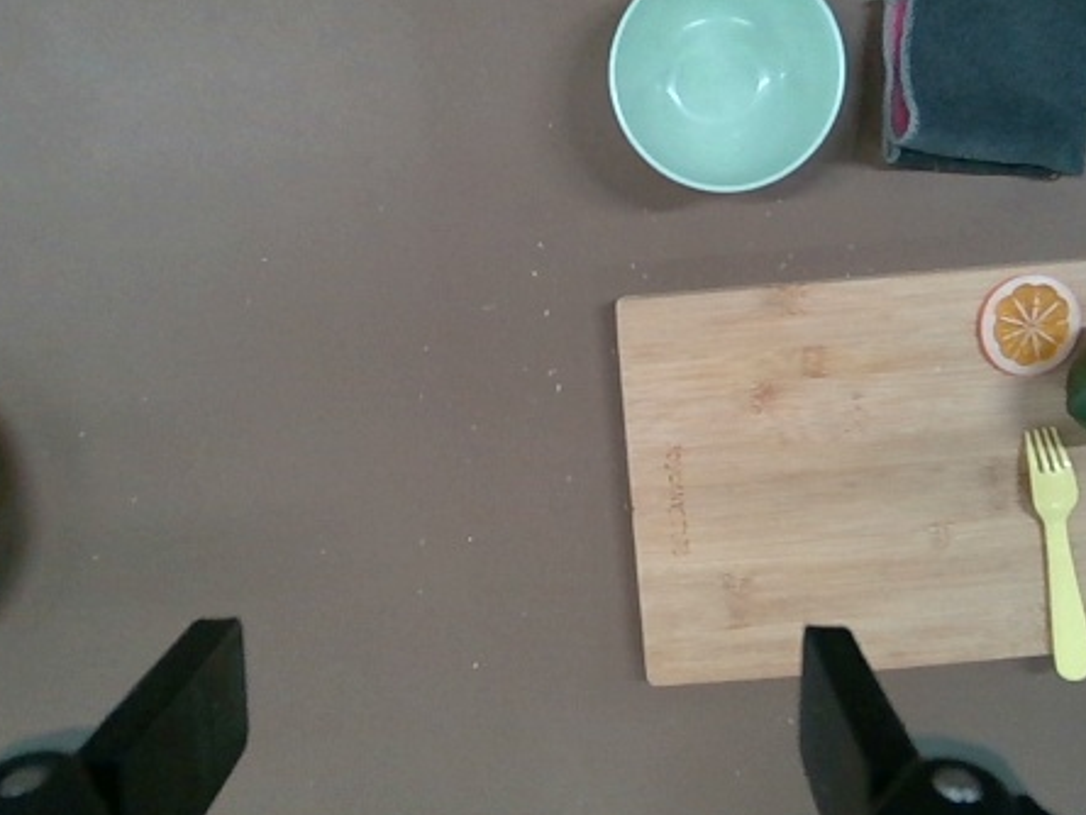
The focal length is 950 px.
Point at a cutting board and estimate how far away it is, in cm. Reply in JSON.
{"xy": [828, 472], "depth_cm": 54.7}
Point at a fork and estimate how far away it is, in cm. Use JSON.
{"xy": [1053, 477], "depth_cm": 53.5}
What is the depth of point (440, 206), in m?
0.538
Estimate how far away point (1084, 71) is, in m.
0.507
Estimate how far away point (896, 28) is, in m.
0.504
